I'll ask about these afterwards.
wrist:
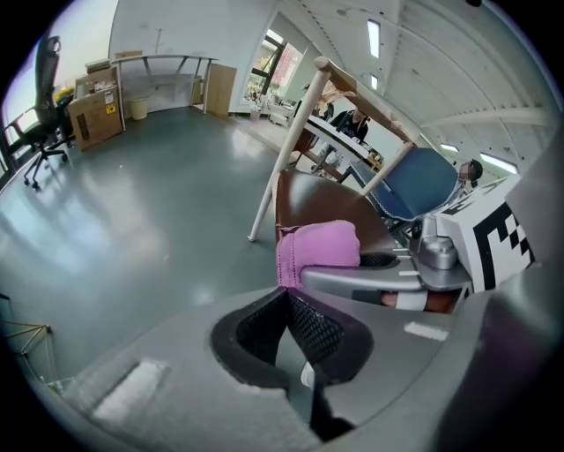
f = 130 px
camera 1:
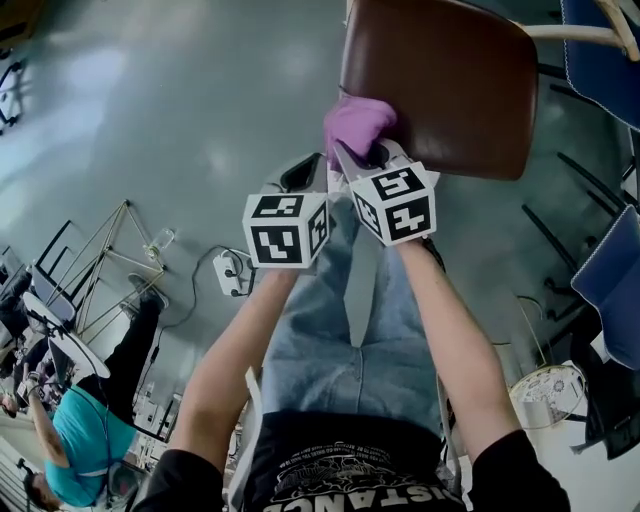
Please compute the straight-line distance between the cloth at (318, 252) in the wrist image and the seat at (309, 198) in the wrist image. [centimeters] 19.2 centimetres
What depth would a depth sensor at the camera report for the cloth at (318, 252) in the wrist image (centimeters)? 13.0 centimetres
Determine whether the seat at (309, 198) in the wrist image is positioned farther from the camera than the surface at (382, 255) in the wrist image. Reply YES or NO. YES
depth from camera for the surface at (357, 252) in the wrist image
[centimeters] 12.2 centimetres
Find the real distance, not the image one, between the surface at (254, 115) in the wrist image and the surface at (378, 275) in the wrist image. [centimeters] 351.2 centimetres
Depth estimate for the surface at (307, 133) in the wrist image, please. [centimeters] 113.2 centimetres
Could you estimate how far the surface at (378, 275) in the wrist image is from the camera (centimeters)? 7.8 centimetres
